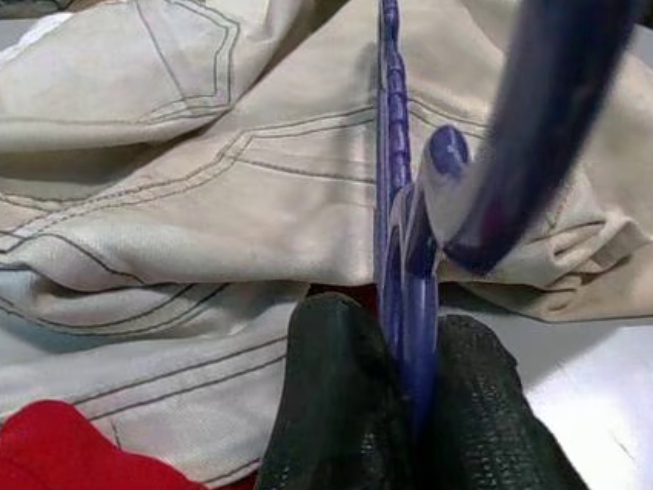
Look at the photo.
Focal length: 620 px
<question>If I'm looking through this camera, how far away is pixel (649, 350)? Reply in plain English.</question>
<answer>Close to 263 mm.</answer>
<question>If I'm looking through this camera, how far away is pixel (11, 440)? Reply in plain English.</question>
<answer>Close to 144 mm.</answer>
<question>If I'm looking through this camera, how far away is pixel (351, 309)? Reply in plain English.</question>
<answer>Close to 83 mm.</answer>
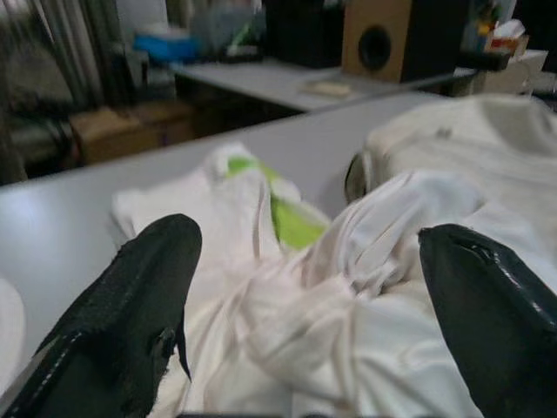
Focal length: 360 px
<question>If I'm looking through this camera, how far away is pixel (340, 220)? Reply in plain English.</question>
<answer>Close to 224 mm.</answer>
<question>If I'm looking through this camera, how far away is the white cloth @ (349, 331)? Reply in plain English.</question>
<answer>Close to 168 mm.</answer>
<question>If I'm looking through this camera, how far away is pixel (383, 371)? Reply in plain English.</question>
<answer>Close to 155 mm.</answer>
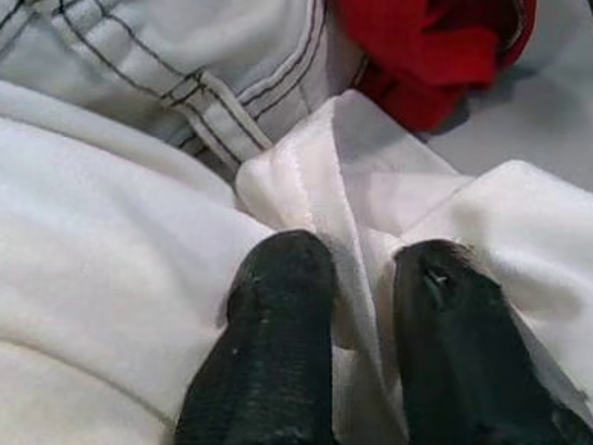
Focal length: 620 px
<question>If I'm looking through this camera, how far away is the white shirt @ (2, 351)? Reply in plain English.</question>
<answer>Close to 78 mm.</answer>
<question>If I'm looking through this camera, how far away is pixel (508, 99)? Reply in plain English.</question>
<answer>Close to 190 mm.</answer>
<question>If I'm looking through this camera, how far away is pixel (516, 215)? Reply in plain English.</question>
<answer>Close to 106 mm.</answer>
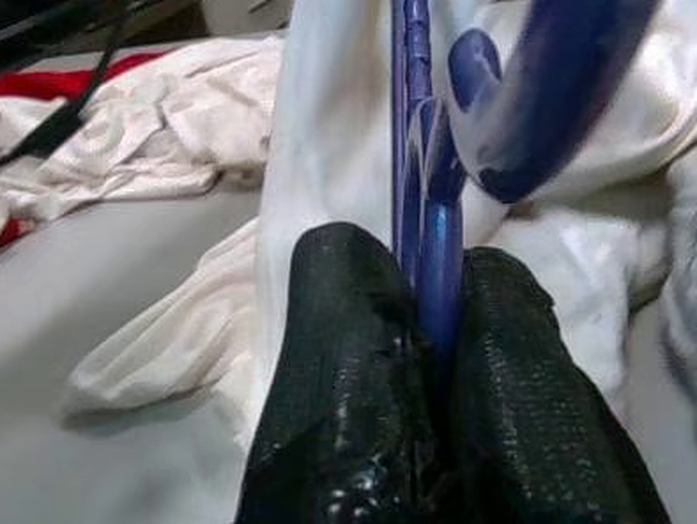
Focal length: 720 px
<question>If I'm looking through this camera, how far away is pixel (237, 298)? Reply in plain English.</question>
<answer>Close to 371 mm.</answer>
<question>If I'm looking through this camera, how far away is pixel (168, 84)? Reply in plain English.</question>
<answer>Close to 695 mm.</answer>
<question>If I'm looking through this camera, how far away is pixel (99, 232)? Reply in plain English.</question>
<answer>Close to 522 mm.</answer>
